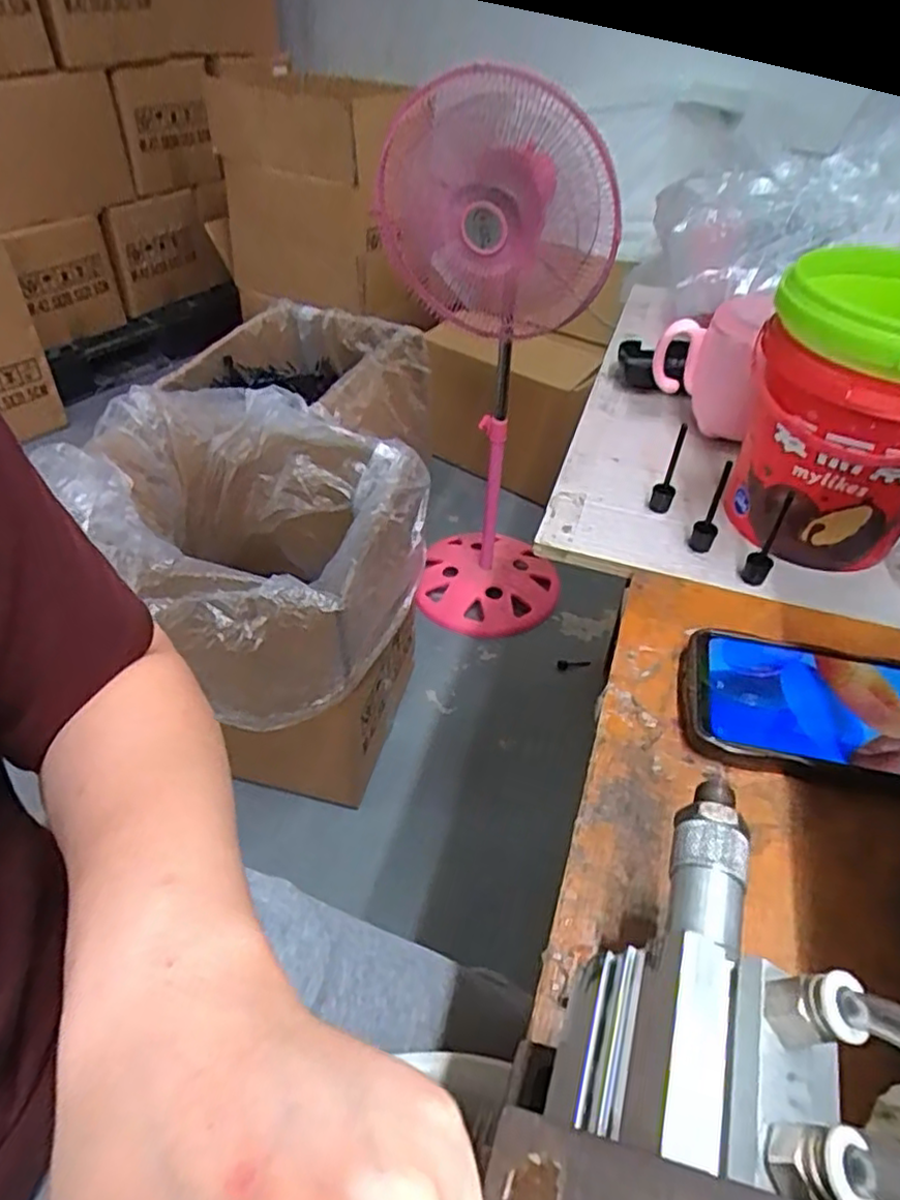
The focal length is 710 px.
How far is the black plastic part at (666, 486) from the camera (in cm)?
46.2
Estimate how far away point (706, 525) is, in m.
0.43
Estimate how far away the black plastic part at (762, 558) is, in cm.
41.7
